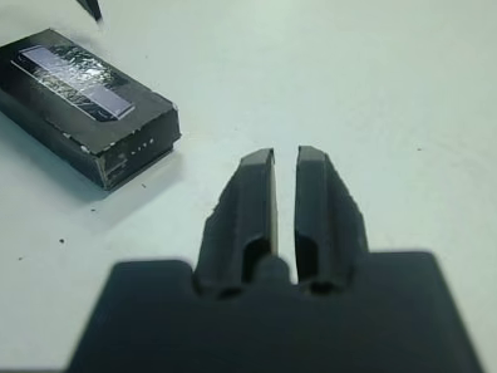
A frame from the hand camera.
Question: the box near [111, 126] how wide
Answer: That'd be about 6.0 centimetres.

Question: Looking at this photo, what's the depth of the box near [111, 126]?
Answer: Roughly 19.5 centimetres from the viewpoint.

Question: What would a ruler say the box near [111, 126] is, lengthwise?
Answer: Looks like 11.9 centimetres.

